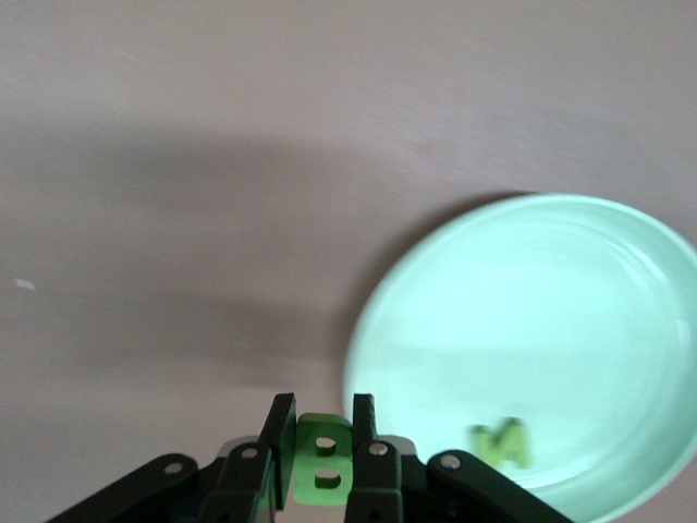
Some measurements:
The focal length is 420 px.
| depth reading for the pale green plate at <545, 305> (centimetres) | 23.1 |
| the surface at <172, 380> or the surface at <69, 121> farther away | surface at <172, 380> |
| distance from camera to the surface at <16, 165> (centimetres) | 20.7 |
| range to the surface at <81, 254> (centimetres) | 21.8 |
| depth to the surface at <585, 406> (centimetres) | 24.6 |
